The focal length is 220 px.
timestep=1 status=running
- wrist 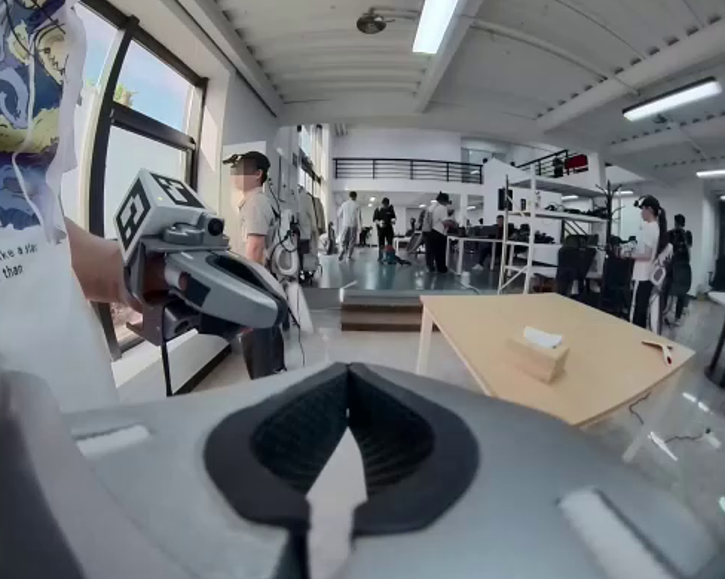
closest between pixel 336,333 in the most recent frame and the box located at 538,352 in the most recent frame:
The box located at 538,352 in the most recent frame
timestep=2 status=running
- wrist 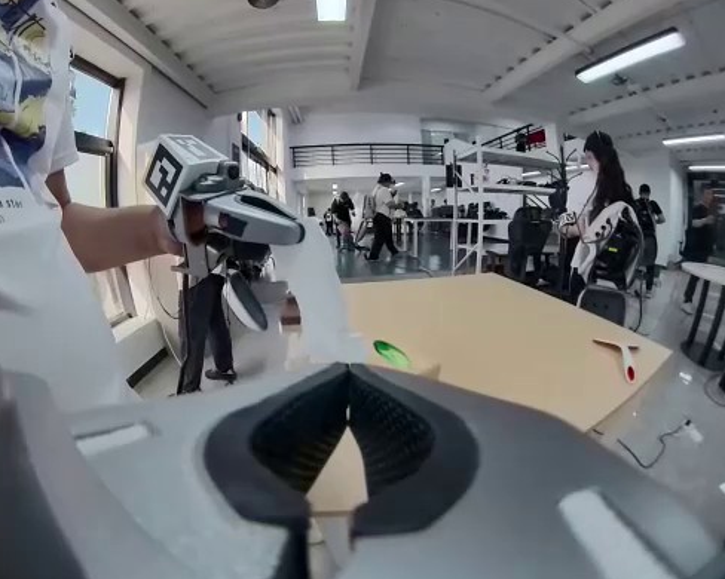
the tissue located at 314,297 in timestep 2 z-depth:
230mm
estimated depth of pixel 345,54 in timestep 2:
1549mm
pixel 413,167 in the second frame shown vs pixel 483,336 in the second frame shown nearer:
Pixel 483,336 in the second frame shown
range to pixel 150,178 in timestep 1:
140mm
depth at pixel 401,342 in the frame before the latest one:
2362mm
